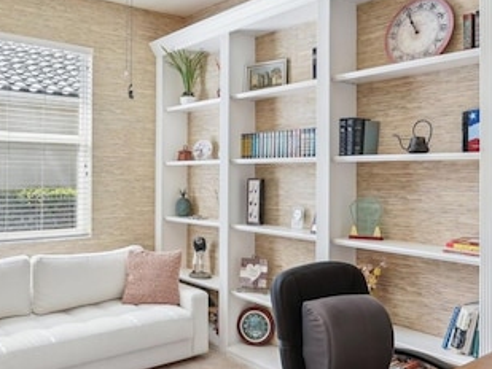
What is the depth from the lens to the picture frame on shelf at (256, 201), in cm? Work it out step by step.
Edges: (255, 177), (255, 225)
Physical span across the view ~ 36.9 cm
Span in the image = 225 - 177 = 48 px
Focal length ~ 500 px
Depth = focal length * physical span / span in the image = 500 * 36.9 / 48 = 384.4 cm
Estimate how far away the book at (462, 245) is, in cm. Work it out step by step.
Edges: (444, 245), (479, 246)
Physical span across the view ~ 18.4 cm
Span in the image = sqrt((479 - 444)**2 + (246 - 245)**2) = 35 px
Depth = focal length * physical span / span in the image = 500 * 18.4 / 35 = 262.9 cm
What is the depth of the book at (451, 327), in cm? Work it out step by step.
Edges: (455, 306), (446, 350)
Physical span across the view ~ 23.1 cm
Span in the image = sqrt((455 - 446)**2 + (350 - 306)**2) = 45 px
Depth = focal length * physical span / span in the image = 500 * 23.1 / 45 = 256.7 cm
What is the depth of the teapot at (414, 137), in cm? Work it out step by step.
Edges: (393, 136), (432, 136)
Physical span across the view ~ 22.1 cm
Span in the image = 432 - 393 = 39 px
Depth = focal length * physical span / span in the image = 500 * 22.1 / 39 = 283.3 cm
